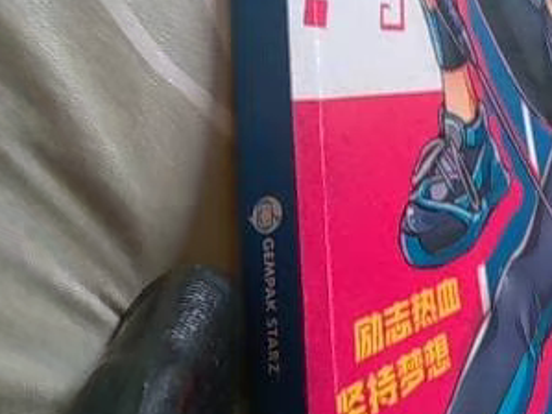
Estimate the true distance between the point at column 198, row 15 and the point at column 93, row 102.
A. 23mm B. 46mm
A
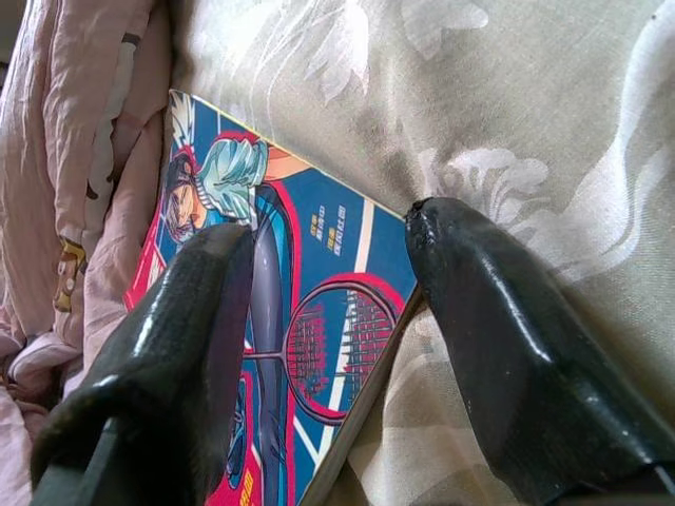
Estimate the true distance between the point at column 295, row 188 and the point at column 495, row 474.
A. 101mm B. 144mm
A
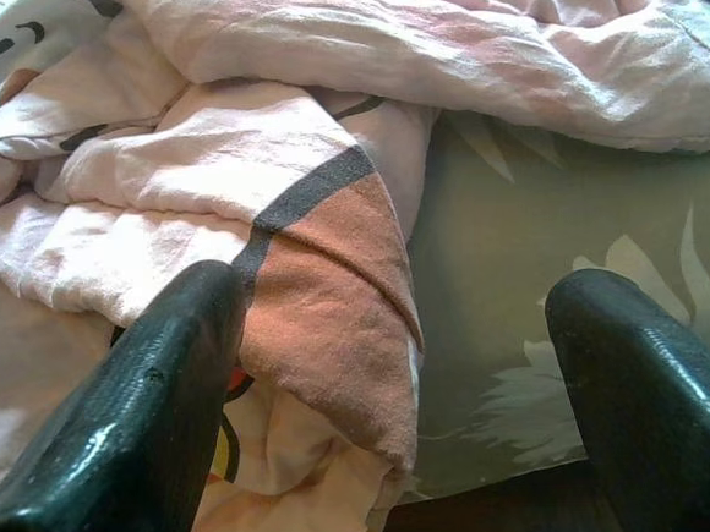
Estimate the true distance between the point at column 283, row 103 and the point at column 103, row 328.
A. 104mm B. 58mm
A
